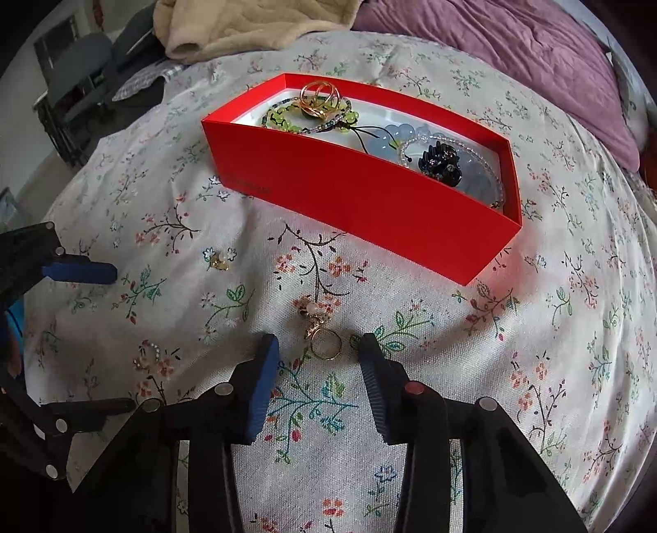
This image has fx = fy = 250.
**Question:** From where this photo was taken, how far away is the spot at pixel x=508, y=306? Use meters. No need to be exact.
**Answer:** 0.11 meters

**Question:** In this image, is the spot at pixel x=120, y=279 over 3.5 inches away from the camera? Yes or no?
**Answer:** yes

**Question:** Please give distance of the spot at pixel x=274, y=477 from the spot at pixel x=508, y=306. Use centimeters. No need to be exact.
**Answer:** 15 centimeters

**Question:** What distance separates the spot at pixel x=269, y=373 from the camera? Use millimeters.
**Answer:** 96 millimeters

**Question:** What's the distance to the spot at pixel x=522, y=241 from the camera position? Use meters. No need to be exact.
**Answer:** 0.14 meters

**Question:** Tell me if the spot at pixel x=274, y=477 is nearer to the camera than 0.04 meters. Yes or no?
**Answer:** no

